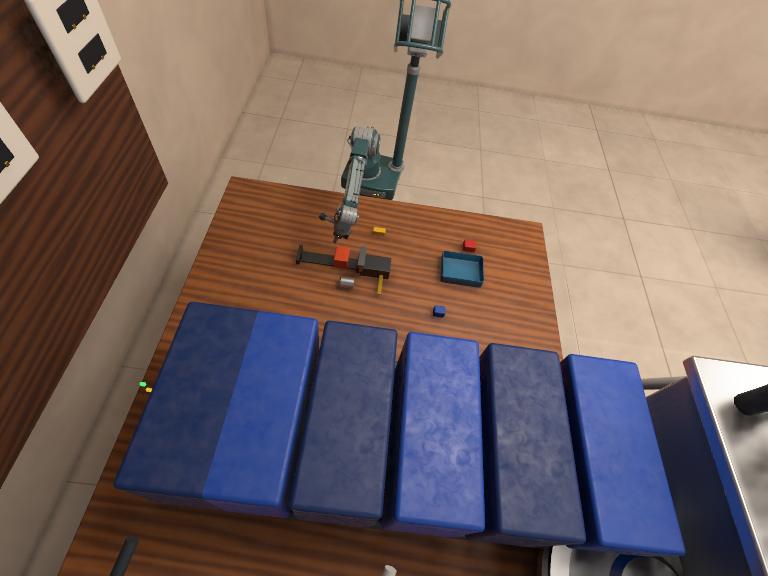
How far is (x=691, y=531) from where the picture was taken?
122.4 centimetres

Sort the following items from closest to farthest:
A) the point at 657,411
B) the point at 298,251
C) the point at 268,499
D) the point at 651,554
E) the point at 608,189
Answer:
the point at 268,499 < the point at 651,554 < the point at 657,411 < the point at 298,251 < the point at 608,189

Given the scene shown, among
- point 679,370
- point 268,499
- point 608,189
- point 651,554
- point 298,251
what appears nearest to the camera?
point 268,499

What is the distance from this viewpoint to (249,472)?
3.544 ft

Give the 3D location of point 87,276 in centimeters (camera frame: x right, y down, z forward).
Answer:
(-113.0, -4.4, 159.2)

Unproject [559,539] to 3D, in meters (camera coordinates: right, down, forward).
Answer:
(0.454, 0.651, 1.082)

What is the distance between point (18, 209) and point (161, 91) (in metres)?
1.443

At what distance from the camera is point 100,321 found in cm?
211.5

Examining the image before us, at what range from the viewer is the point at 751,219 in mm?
3671

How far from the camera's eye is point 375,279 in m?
1.866

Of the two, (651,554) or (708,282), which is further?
(708,282)

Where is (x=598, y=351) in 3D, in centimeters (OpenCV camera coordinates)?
(141.8, 42.0, 276.1)

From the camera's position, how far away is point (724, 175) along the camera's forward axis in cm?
397.9

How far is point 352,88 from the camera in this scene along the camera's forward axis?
4067 millimetres

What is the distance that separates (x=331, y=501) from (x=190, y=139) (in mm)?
2599

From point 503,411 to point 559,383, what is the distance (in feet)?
0.720

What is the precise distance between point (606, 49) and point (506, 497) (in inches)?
171.14

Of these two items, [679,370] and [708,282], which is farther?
[708,282]

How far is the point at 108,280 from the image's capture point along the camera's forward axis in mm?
1725

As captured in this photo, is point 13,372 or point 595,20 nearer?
point 13,372

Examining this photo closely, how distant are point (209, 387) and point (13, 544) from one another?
4.688 feet

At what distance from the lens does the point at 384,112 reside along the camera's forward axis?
391.5 centimetres

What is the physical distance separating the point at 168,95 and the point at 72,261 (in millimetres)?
1413
